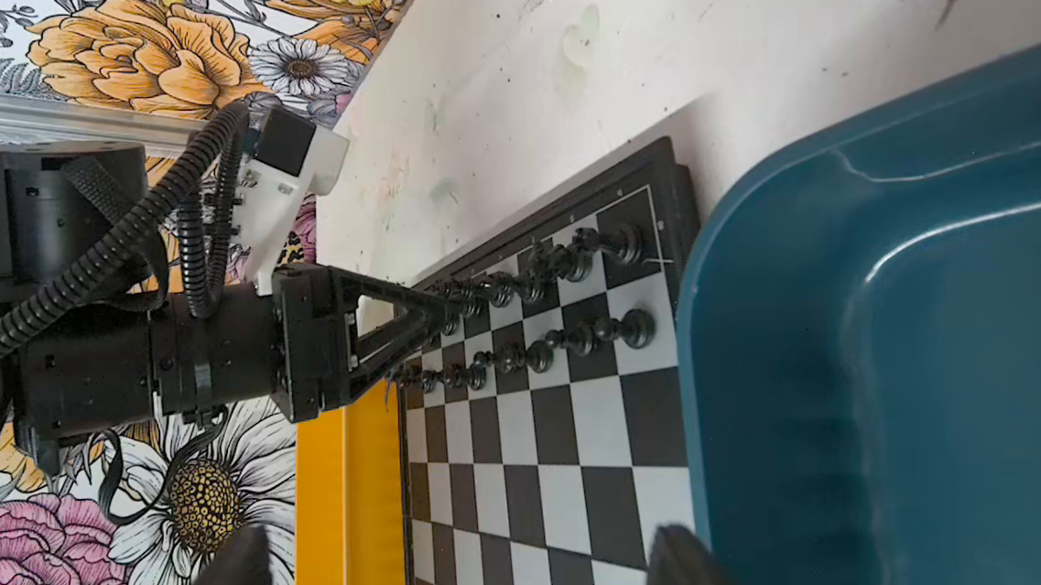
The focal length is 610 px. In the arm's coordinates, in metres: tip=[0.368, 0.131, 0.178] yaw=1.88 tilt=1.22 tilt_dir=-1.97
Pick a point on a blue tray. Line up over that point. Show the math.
Blue tray: at (1023, 388)
Spot straight below the gripper: (995, 464)
Error right in the image: about 0.009 m
Error up in the image: about 0.019 m
Image right, in the arm's axes = (cos(yaw), sin(yaw)) = (cos(1.88), sin(1.88)) = (-0.304, 0.953)
Image up, in the arm's axes = (-sin(yaw), cos(yaw)) = (-0.953, -0.304)
Move = error right * image right + error up * image up = 0.009 * (-0.304, 0.953) + 0.019 * (-0.953, -0.304) = (-0.021, 0.003) m
New position = tip + move = (0.368, 0.131) + (-0.021, 0.003) = (0.347, 0.134) m
Length of the move = sqrt((-0.021)^2 + 0.003^2) = 0.021 m
Lined up before moving (within 0.02 m)? 0.021 >= 0.02, so no
